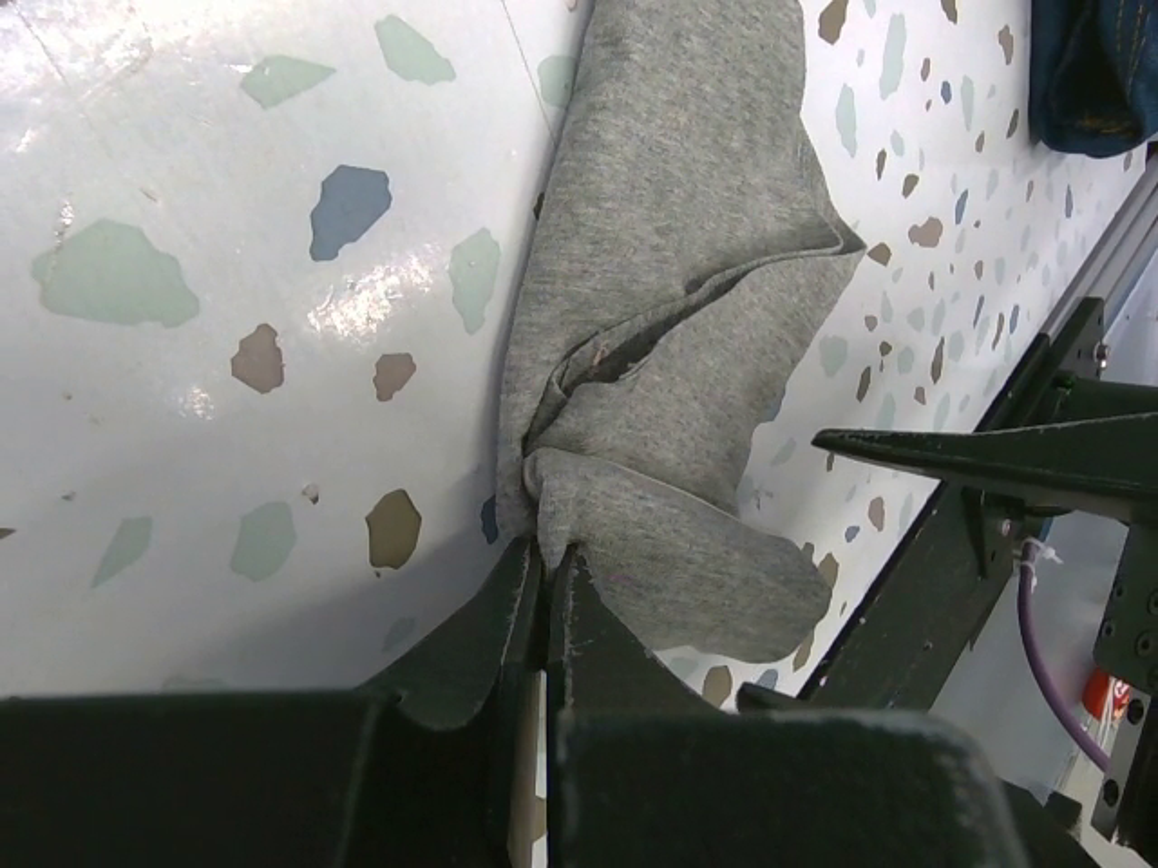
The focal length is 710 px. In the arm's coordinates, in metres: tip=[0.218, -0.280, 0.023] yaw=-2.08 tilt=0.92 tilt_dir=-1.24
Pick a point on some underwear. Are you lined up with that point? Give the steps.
Underwear: pixel (690, 308)
Spot straight below the gripper: (509, 537)
Offset right in the image ≈ 0.048 m
Offset up in the image ≈ 0.051 m
Image right, in the arm's axes = (cos(yaw), sin(yaw)) = (cos(-2.08), sin(-2.08)) = (-0.487, -0.873)
Image up, in the arm's axes = (-sin(yaw), cos(yaw)) = (0.873, -0.487)
Move = offset right * image right + offset up * image up = 0.048 * (-0.487, -0.873) + 0.051 * (0.873, -0.487) = (0.021, -0.067) m
Target = tip + move = (0.218, -0.280) + (0.021, -0.067) = (0.239, -0.347) m
Distance to move = sqrt(0.021^2 + (-0.067)^2) = 0.070 m
Lined up (within 0.02 m)? 0.070 >= 0.02, so no
